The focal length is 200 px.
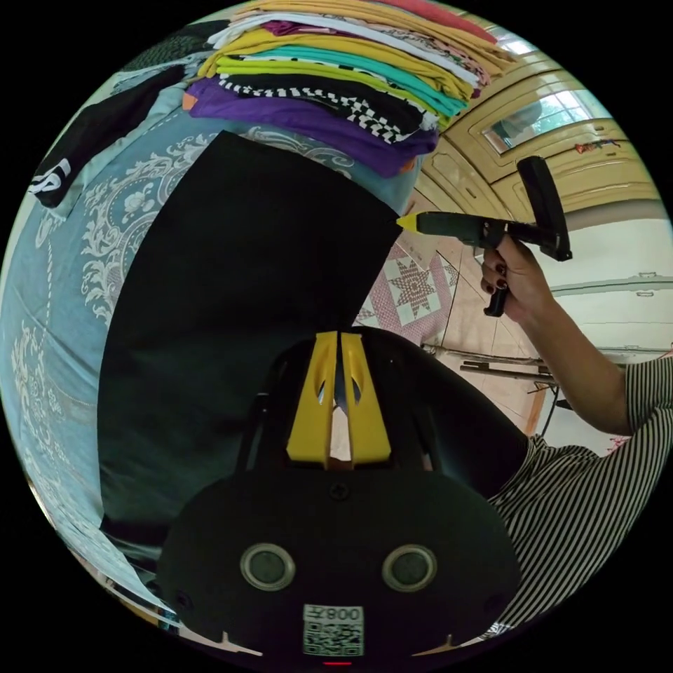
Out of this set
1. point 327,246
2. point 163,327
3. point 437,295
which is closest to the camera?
point 163,327

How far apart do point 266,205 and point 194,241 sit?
0.405 ft

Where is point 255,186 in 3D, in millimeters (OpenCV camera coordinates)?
(-137, -253, 241)

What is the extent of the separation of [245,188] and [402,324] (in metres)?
1.23

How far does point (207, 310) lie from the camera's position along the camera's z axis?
23.6 cm

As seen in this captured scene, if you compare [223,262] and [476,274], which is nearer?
[223,262]

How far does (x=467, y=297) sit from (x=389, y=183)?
1.71 metres

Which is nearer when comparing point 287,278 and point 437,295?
point 287,278

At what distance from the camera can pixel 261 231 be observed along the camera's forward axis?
10.07 inches

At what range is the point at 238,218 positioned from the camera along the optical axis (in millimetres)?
240

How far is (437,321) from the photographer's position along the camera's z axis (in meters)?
1.47

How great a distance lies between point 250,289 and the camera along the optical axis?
25.8cm

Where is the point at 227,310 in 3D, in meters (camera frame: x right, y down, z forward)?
(-0.157, -0.046, 0.247)

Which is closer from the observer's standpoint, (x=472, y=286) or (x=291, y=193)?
(x=291, y=193)

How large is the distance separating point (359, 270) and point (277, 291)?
14.1cm

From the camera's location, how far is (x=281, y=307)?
0.907 feet

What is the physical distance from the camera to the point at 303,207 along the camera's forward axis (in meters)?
0.28

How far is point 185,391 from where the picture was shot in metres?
0.23

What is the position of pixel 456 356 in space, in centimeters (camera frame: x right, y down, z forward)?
(102.6, 11.0, 156.1)

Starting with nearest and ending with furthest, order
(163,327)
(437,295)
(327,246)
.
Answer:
(163,327) < (327,246) < (437,295)

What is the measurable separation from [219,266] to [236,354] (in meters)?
0.13

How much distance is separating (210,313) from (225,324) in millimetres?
27

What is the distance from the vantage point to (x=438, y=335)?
58.80 inches
